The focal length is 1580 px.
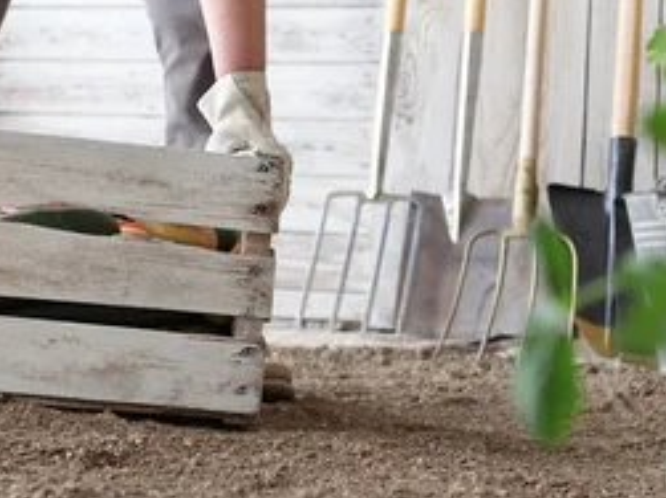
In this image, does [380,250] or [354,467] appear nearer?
[354,467]

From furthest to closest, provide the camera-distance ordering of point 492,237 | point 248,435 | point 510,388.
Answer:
point 492,237
point 510,388
point 248,435

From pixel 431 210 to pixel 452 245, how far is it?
9 cm

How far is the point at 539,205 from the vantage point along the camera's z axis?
11.2ft

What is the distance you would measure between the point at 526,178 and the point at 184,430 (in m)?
1.62

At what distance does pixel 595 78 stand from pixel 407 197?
0.48 metres

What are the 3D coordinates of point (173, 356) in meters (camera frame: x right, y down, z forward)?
(-0.17, 0.11, 1.69)

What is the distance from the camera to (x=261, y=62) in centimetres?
192

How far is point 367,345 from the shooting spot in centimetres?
298

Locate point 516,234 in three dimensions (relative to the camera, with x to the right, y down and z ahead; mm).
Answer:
(344, -29, 3020)

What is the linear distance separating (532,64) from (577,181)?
0.29m

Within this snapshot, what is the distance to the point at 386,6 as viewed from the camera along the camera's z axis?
348 cm

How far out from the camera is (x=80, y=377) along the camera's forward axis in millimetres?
1673

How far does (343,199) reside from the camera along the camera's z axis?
3572 millimetres

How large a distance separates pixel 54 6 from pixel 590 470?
252 cm

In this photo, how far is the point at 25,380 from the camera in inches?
65.5

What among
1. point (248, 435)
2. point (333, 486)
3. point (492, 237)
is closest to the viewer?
point (333, 486)

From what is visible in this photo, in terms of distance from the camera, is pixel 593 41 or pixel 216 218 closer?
pixel 216 218

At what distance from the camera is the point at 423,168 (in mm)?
3496

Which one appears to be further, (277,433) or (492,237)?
(492,237)

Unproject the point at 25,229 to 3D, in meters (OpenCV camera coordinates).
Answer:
(-0.33, -0.02, 1.66)

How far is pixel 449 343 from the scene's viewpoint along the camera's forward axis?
3071mm

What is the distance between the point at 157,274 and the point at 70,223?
4.3 inches
